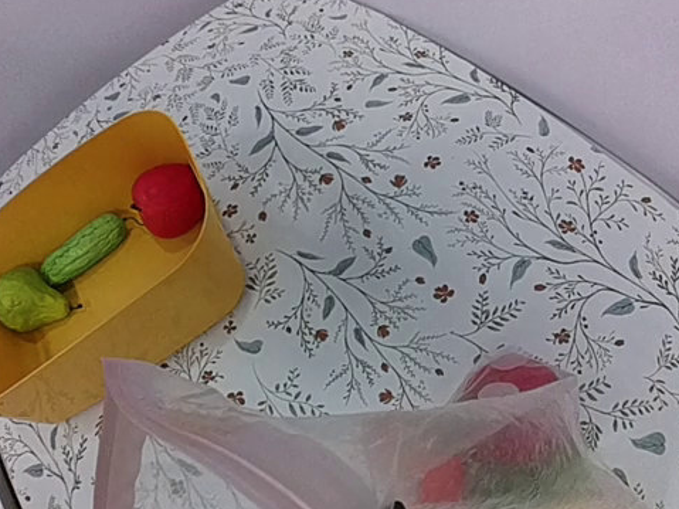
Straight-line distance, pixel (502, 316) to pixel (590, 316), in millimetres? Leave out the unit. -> 77
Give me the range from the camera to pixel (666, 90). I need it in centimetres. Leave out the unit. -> 34.3
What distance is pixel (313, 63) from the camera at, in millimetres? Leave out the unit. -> 585
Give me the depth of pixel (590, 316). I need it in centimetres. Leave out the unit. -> 36.5
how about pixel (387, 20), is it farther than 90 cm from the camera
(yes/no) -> No
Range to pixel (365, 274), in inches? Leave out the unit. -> 16.9
